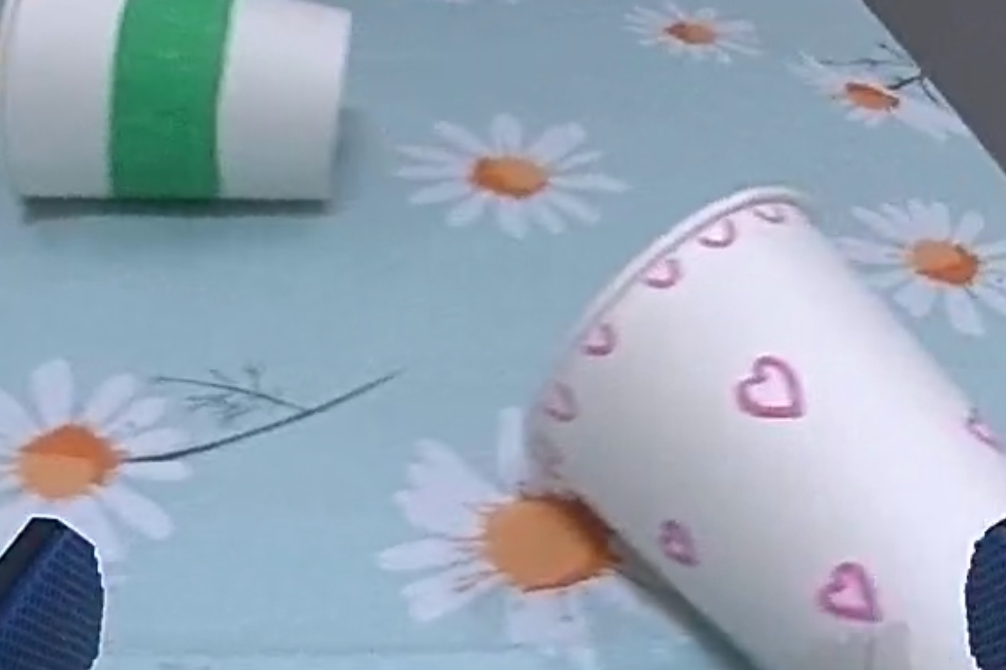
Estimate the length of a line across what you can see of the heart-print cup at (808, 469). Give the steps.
Real span ≈ 5.9 cm
Opposite edges: (682, 596), (927, 351)
Span in pixels = sqrt((927 - 682)^2 + (596 - 351)^2) = 346 px
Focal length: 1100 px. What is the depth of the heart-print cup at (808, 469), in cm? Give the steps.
Depth = focal length * real span / span in pixels = 1100 * 5.9 / 346 = 18.8 cm
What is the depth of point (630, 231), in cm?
30.9
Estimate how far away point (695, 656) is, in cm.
19.7
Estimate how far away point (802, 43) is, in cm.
42.5
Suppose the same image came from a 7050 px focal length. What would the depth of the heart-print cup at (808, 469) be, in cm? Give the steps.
Depth = focal length * real span / span in pixels = 7050 * 5.9 / 346 = 120.2 cm
